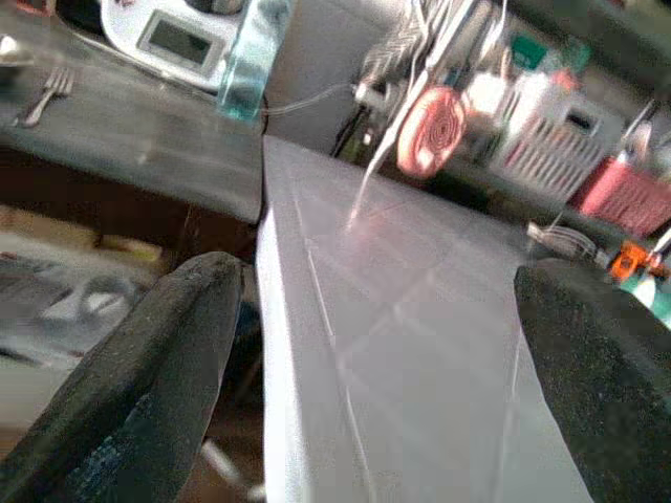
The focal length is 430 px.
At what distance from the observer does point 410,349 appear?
30.7 centimetres

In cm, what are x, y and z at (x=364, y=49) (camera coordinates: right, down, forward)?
(7.0, -47.4, 101.6)

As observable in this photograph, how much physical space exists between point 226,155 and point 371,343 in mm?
325

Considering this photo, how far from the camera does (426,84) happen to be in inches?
28.31

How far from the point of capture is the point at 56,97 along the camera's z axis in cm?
44.7

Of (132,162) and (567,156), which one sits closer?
(132,162)

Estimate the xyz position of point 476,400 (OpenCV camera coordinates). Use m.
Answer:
(0.096, 0.106, 0.285)

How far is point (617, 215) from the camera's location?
936 mm

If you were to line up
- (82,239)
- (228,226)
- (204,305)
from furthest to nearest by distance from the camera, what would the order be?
1. (82,239)
2. (228,226)
3. (204,305)

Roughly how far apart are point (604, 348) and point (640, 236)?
1.14m

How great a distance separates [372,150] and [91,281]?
2.047 ft

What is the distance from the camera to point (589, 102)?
776 mm

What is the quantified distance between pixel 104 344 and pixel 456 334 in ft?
1.08

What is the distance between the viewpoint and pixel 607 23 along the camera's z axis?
0.79 m

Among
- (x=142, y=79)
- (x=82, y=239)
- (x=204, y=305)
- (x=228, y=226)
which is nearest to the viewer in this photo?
(x=204, y=305)

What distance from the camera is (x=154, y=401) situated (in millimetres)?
61

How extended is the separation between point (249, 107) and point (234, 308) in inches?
26.17

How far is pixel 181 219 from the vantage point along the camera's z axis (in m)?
0.42

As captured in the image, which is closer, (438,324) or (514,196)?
(438,324)

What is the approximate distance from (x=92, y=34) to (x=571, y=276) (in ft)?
3.12

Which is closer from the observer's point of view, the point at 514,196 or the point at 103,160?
the point at 103,160

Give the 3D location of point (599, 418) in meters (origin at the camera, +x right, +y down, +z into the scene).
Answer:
(0.045, 0.029, 0.071)

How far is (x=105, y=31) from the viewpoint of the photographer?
26.67 inches
